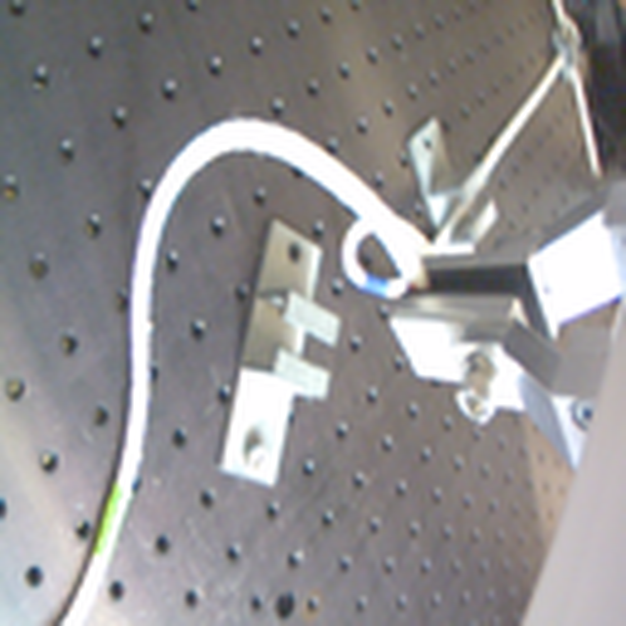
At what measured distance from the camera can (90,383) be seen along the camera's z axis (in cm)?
18.7

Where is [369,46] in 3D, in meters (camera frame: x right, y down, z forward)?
(0.033, -0.114, 0.278)

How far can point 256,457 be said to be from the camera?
0.740 ft

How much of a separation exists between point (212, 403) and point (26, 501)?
0.272ft

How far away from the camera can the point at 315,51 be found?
10.00 inches

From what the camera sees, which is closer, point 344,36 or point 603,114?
point 344,36

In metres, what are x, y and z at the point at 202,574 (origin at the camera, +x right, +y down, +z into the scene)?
(-0.047, 0.085, 0.214)

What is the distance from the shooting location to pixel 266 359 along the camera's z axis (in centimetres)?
21.4

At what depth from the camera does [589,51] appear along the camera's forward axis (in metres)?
0.537

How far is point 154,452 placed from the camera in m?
0.202

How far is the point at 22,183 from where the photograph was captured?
170 mm

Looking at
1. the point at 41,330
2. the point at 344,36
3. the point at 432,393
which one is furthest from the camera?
the point at 432,393

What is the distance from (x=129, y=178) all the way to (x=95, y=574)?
11.7 cm

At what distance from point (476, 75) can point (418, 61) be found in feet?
0.217

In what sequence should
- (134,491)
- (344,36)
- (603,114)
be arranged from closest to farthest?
(134,491)
(344,36)
(603,114)

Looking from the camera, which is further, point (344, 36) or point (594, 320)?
point (594, 320)

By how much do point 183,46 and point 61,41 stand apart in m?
0.053

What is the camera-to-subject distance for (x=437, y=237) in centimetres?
30.6

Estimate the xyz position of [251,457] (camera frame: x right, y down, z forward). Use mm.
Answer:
(-25, 46, 222)

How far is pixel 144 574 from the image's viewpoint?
0.198 m

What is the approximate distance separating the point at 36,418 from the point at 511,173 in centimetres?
33.7

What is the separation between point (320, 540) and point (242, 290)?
4.04 inches
